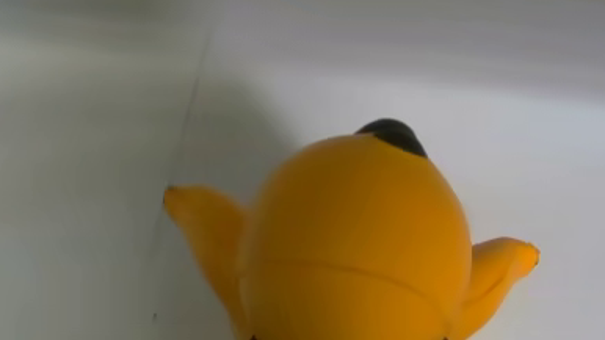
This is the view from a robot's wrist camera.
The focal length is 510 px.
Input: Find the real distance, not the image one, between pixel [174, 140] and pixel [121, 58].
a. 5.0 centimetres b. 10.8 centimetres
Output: a. 5.0 centimetres
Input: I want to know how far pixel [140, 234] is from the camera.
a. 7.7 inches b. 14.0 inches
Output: a. 7.7 inches
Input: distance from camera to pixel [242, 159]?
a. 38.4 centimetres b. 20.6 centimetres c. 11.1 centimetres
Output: b. 20.6 centimetres
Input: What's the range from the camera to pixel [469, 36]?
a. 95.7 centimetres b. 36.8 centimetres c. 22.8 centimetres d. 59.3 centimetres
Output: c. 22.8 centimetres
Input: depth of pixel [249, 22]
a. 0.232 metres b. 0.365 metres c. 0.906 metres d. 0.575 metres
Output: a. 0.232 metres
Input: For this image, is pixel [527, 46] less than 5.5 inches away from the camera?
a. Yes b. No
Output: b. No
